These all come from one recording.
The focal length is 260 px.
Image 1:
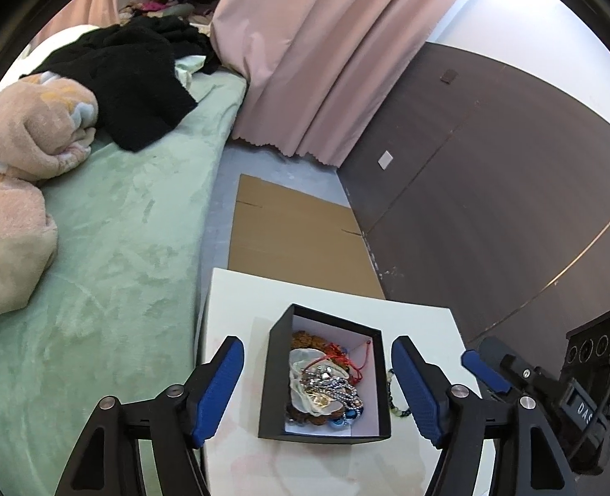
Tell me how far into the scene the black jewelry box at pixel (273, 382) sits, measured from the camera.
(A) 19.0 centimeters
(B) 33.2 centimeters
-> A
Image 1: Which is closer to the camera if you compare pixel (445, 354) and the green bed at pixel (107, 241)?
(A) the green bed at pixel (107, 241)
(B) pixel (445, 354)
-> A
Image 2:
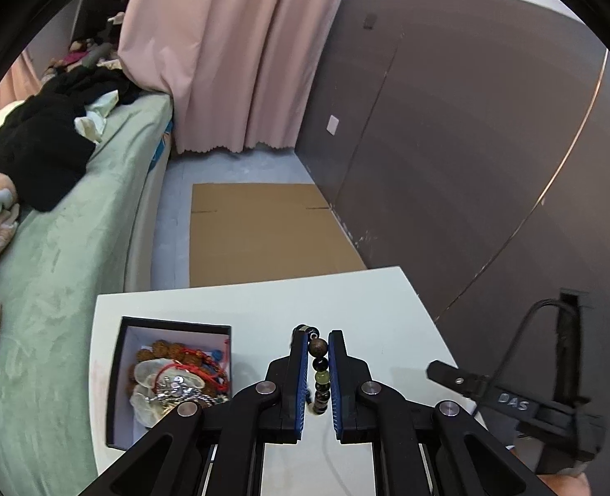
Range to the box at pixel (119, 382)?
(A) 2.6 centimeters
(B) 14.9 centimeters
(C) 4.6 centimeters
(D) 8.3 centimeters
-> B
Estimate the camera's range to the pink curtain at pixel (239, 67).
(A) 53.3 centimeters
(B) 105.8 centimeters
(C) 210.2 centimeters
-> B
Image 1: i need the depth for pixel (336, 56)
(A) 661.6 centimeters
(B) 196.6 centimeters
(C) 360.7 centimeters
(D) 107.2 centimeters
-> D
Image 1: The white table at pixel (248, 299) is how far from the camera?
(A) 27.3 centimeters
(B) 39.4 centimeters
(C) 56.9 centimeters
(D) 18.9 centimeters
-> A
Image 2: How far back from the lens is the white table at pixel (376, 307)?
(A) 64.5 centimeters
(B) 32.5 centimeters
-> B
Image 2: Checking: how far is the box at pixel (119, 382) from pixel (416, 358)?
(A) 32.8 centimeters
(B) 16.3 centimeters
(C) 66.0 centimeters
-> A
